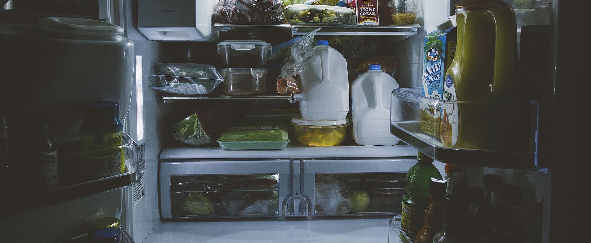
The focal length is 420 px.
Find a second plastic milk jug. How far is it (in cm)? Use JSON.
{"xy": [373, 108], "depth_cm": 154.4}
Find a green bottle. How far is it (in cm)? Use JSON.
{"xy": [417, 194], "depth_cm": 97.7}
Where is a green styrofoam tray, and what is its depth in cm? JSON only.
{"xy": [252, 145], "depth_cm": 148.5}
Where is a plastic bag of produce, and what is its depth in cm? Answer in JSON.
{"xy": [185, 78], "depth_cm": 144.2}
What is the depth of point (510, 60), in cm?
69.2
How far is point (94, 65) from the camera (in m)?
0.802
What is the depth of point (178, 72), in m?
1.435
